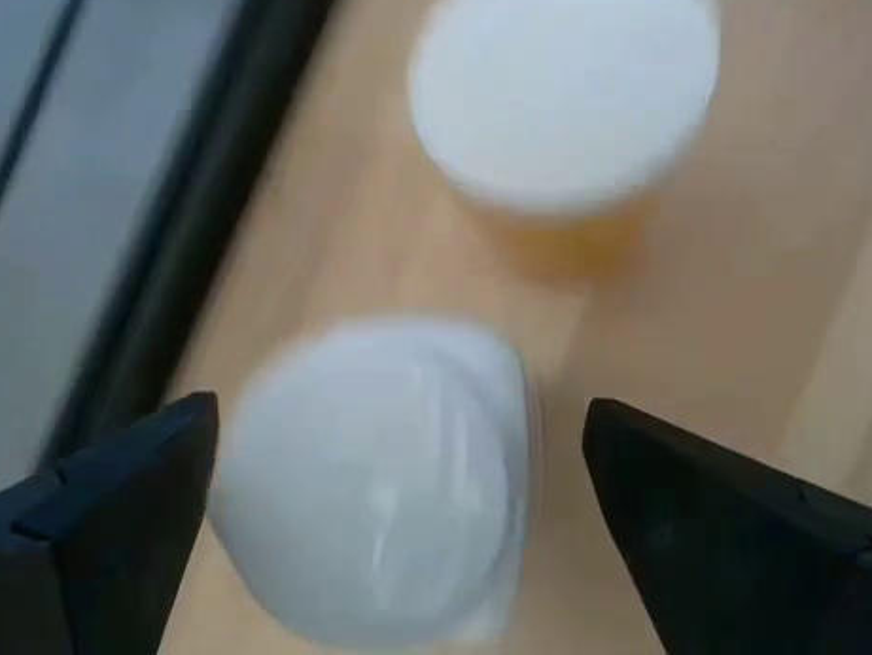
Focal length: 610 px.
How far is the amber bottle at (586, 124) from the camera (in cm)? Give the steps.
Real size ~ 4.2 cm
Endpoints: (413, 124), (698, 124)
Size in the image = 698 - 413 = 285 px
Distance from the camera = focal length * real size / size in the image = 610 * 4.2 / 285 = 9.0 cm
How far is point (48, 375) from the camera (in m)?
1.371
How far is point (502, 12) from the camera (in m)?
0.099
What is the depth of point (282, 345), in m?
0.178
